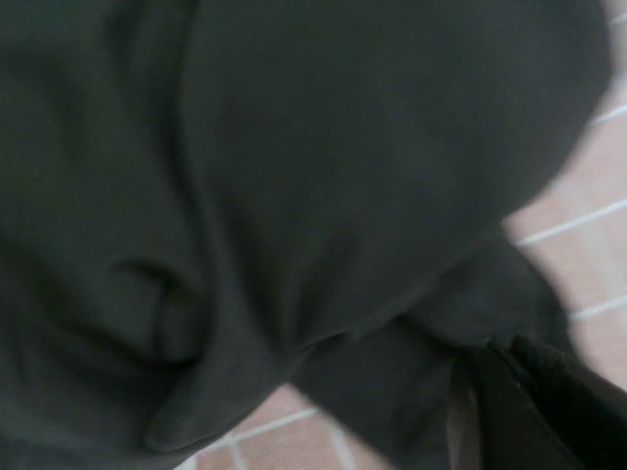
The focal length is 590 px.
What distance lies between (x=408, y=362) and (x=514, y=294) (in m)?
0.057

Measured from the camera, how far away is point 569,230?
275 mm

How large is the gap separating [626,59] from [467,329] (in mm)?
144

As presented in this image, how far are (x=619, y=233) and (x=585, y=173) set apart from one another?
0.100 feet

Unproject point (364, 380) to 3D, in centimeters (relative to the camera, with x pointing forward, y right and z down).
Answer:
(27.7, 2.4, 6.8)

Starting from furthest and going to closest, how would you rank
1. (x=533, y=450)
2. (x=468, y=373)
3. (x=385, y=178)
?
(x=385, y=178), (x=468, y=373), (x=533, y=450)

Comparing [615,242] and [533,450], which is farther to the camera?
[615,242]

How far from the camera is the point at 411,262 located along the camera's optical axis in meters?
0.251

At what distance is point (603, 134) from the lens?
278 mm

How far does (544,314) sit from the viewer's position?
0.270 meters

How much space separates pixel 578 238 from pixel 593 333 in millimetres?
43

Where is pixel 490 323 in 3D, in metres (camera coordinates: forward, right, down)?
(0.267, 0.078, 0.039)

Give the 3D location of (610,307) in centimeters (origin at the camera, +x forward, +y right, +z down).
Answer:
(27.1, 13.2, 3.2)

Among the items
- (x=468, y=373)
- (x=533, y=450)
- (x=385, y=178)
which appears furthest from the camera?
(x=385, y=178)

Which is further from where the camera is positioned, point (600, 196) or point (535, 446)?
point (600, 196)

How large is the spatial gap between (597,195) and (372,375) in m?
0.131

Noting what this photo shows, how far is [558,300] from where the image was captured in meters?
0.272

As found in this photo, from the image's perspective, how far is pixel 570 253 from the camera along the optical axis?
0.900ft

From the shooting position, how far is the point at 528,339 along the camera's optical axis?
10.54 inches

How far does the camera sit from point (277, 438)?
0.279m

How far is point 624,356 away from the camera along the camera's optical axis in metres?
0.270

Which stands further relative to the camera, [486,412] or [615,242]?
[615,242]

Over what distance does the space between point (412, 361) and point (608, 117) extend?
143mm
